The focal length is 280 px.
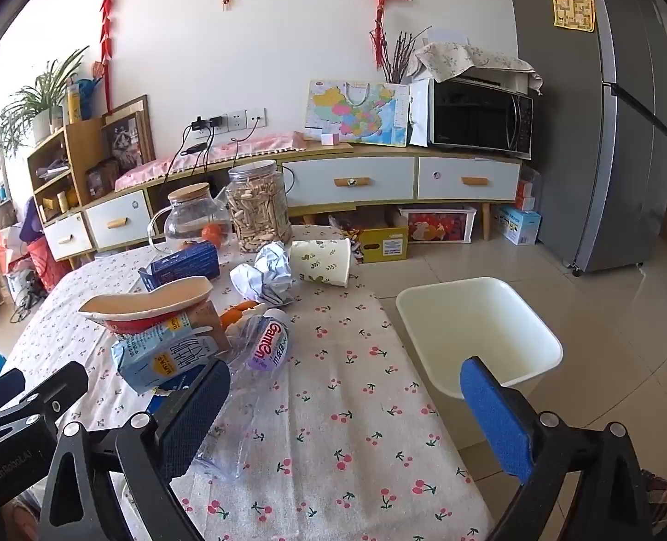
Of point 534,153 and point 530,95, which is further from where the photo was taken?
point 534,153

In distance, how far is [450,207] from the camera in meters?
1.100

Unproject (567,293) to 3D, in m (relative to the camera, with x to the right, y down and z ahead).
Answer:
(0.878, 0.078, 0.799)

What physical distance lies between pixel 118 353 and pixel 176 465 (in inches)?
8.17

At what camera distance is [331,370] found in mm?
272

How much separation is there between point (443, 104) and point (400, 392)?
941mm

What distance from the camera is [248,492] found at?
0.161 metres

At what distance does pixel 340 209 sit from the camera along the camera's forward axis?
1.037 m

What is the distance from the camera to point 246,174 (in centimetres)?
42.7

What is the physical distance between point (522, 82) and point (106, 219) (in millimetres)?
1787

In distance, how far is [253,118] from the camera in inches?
42.54

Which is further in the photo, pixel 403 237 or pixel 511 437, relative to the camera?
pixel 403 237

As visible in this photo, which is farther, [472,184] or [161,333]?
[472,184]

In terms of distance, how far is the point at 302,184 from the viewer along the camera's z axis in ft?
3.194

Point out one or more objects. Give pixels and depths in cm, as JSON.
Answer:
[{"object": "bin", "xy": [480, 332], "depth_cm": 50.8}]

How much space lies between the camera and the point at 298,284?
40.0 cm

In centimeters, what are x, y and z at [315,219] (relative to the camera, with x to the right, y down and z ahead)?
(-7.1, -19.5, 108.4)

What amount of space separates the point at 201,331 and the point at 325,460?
0.520 ft
